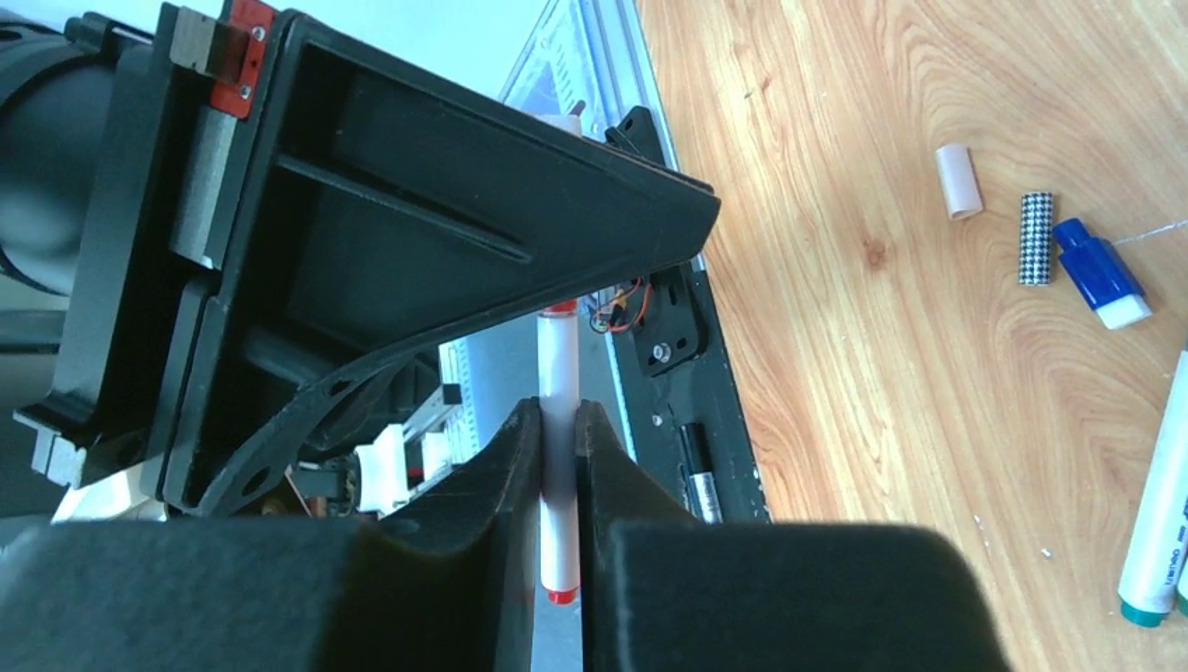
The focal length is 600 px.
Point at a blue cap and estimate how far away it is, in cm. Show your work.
Pixel: (1094, 266)
Opposite edges: (1065, 222), (1116, 299)
Size in pixels = √((1116 − 1065)² + (299 − 222)²) = 92 px
Real size ≈ 3.2 cm
Depth = focal length × real size / size in pixels = 600 × 3.2 / 92 = 20.9 cm
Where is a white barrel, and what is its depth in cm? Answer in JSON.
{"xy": [1152, 566], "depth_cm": 19.5}
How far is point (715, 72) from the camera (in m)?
0.395
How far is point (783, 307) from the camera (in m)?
0.344
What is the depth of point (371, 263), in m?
0.121
